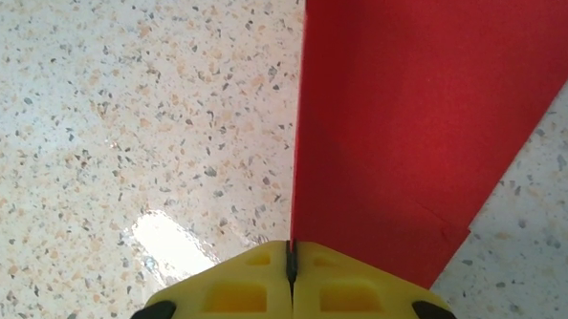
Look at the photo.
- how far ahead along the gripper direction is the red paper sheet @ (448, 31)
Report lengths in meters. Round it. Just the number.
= 0.05
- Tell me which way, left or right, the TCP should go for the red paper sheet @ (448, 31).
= right
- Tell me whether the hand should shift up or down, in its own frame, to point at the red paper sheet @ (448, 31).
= up
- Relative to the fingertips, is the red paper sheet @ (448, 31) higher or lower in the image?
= higher
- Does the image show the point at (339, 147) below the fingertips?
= no
